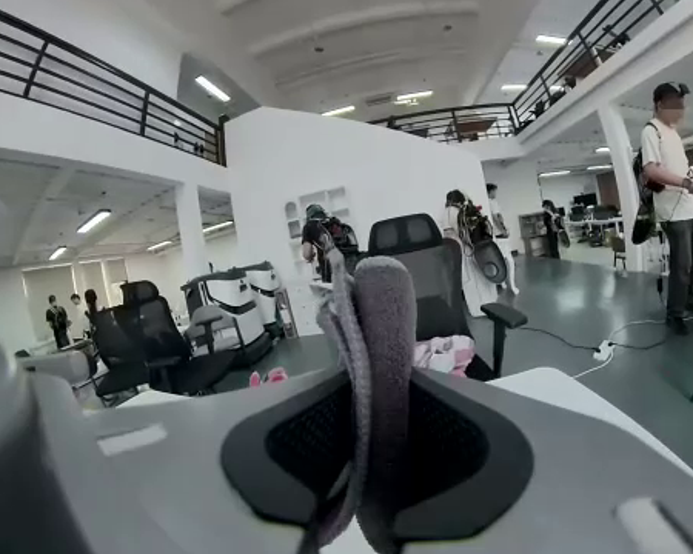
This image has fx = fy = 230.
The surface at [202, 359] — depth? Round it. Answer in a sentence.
From the look of it, the surface at [202, 359] is 1.7 meters from the camera.
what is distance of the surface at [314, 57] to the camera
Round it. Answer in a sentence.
The surface at [314, 57] lies at roughly 4.6 meters from the camera.
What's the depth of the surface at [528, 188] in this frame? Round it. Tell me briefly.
The depth of the surface at [528, 188] is 4.6 meters.
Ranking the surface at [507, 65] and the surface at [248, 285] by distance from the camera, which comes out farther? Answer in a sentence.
For the surface at [507, 65] versus the surface at [248, 285], the deeper object is the surface at [507, 65].
